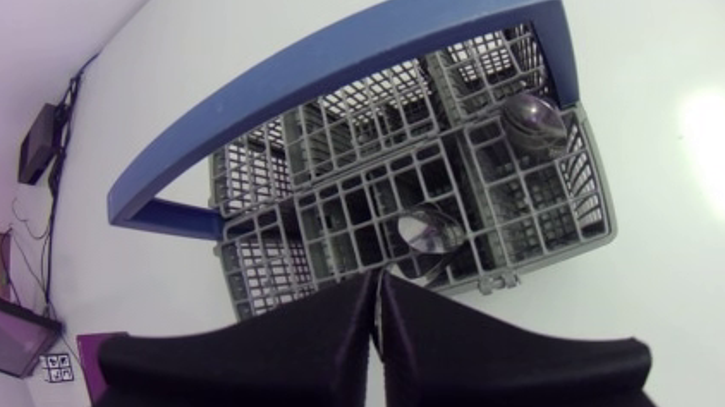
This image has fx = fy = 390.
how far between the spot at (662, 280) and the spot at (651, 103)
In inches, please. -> ~5.3in
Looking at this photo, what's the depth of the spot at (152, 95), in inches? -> Depth: 20.3in.
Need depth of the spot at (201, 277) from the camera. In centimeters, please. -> That's 41.7cm.
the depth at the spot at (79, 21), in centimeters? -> Estimated at 55.6cm.
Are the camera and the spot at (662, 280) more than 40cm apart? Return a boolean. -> False
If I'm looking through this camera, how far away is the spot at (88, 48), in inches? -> 25.0in or so.
